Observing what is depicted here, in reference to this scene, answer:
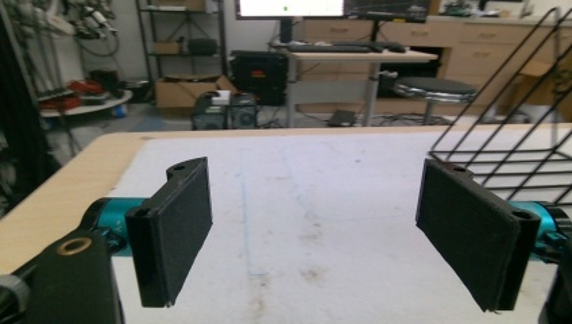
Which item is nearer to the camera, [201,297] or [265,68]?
[201,297]

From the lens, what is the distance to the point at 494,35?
2.541 meters

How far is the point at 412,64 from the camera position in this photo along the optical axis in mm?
2727

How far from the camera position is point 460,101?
3.700 ft

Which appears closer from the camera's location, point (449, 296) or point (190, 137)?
point (449, 296)

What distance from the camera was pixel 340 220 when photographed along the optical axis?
0.858 ft

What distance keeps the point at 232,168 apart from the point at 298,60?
1.149 metres

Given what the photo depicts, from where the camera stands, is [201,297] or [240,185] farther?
[240,185]

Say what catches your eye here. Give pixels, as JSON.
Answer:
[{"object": "black wire rack", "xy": [513, 135]}]

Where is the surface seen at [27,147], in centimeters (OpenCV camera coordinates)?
(-87.8, -4.7, 98.5)

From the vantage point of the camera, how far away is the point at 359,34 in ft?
8.100

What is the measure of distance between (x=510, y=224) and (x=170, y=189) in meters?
0.082

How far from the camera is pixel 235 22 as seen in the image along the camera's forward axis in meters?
2.917

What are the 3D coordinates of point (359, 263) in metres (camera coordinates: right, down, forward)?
(0.054, 0.076, 0.216)

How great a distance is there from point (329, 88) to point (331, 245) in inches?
72.04

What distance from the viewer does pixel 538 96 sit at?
2.418m

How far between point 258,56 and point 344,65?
80.3 cm

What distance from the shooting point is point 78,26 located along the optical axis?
2224mm
